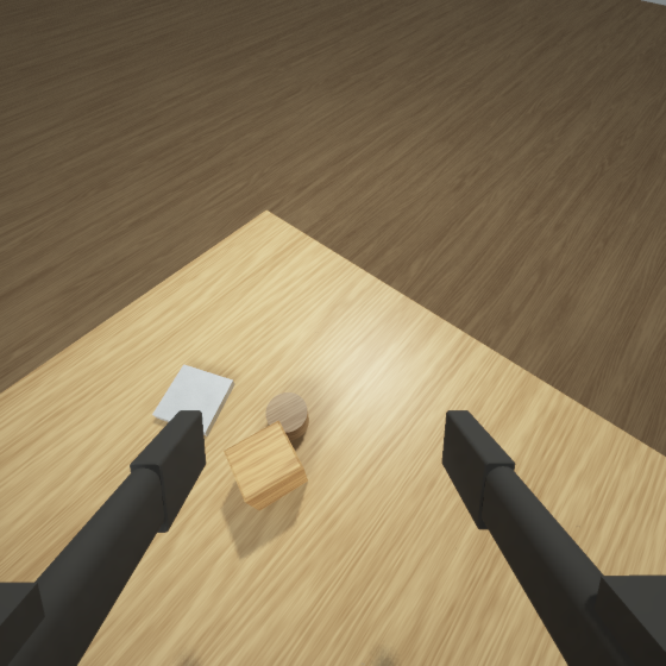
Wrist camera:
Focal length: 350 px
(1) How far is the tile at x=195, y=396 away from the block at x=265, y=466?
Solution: I'd say 10.3 cm.
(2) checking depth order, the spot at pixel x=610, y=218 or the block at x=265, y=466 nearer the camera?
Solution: It's the block at x=265, y=466.
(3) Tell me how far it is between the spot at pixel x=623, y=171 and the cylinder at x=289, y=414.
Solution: The distance is about 209.1 cm.
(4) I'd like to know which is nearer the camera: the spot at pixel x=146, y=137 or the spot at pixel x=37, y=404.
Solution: The spot at pixel x=37, y=404 is closer to the camera.
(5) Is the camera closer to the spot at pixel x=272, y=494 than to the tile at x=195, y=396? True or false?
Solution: True.
